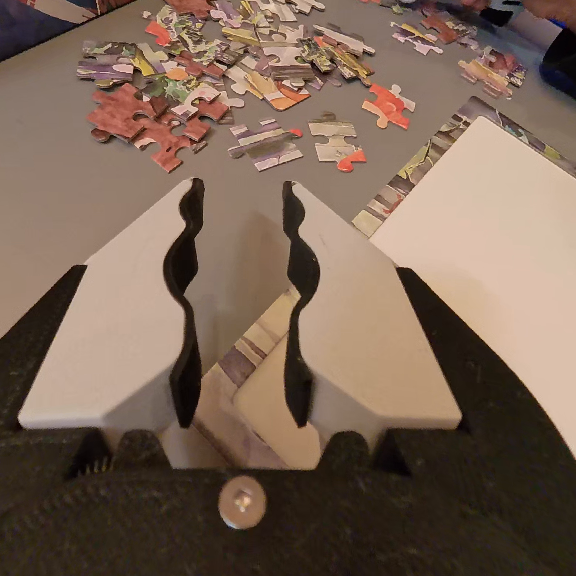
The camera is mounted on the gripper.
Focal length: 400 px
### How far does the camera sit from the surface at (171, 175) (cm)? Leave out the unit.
19.9

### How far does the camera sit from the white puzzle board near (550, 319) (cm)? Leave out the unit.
23.2

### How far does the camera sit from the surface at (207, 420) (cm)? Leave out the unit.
16.2

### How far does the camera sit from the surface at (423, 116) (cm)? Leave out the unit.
27.7

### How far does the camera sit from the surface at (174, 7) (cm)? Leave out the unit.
24.7

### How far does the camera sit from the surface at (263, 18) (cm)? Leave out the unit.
26.8

